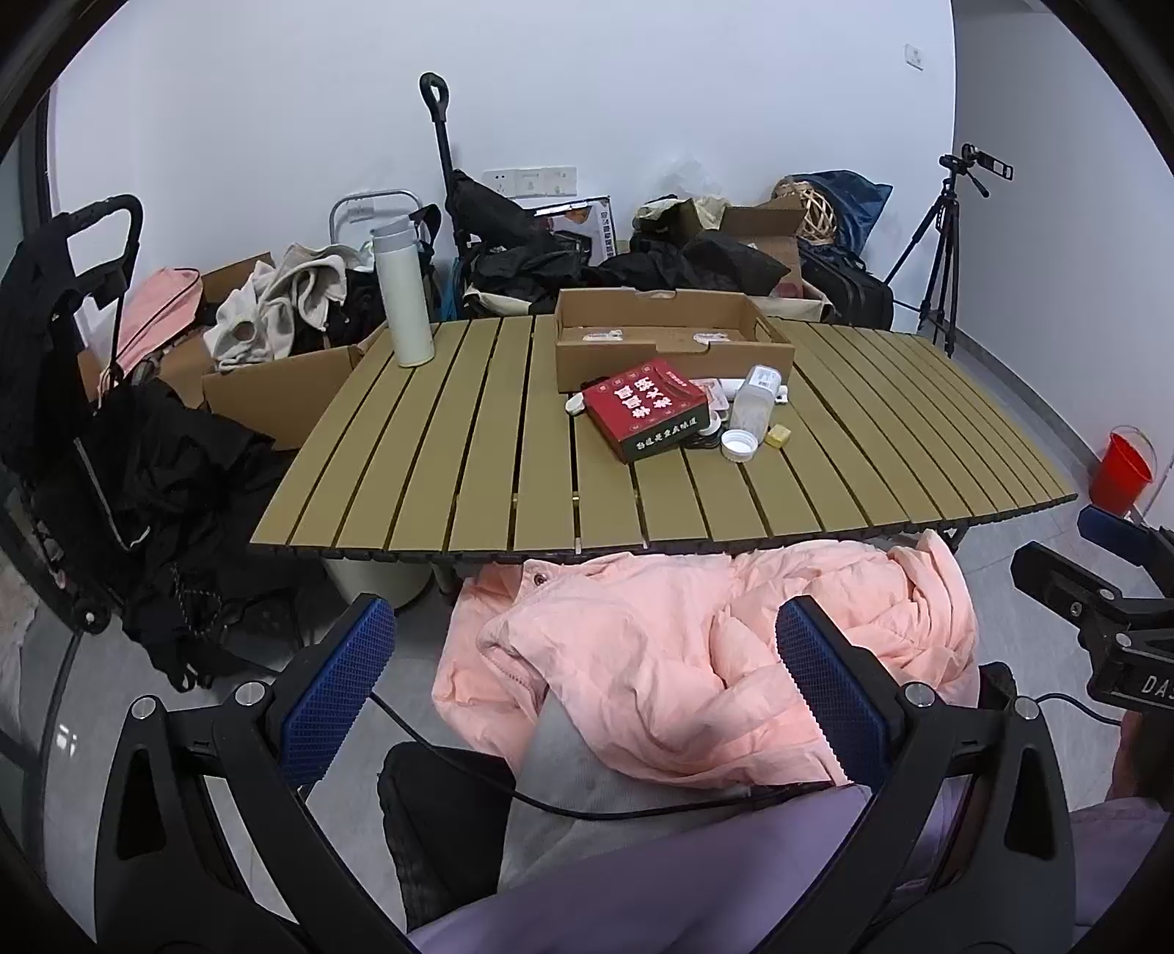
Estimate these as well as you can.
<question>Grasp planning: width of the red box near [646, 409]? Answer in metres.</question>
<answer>Approximately 0.113 m</answer>
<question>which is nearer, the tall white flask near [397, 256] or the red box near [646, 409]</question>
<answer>The red box</answer>
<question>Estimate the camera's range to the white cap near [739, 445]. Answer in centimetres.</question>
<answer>Approximately 45.2 cm</answer>
